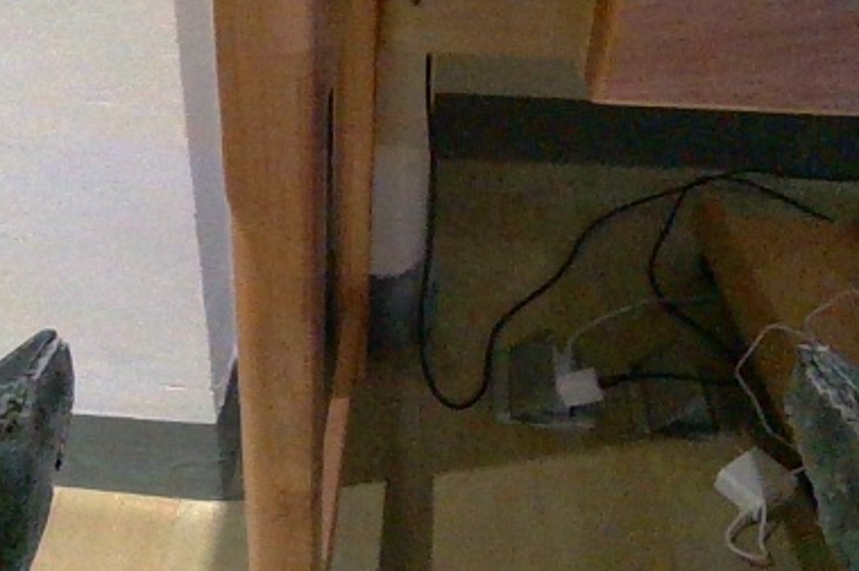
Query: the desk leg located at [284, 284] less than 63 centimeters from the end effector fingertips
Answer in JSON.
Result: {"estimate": true}
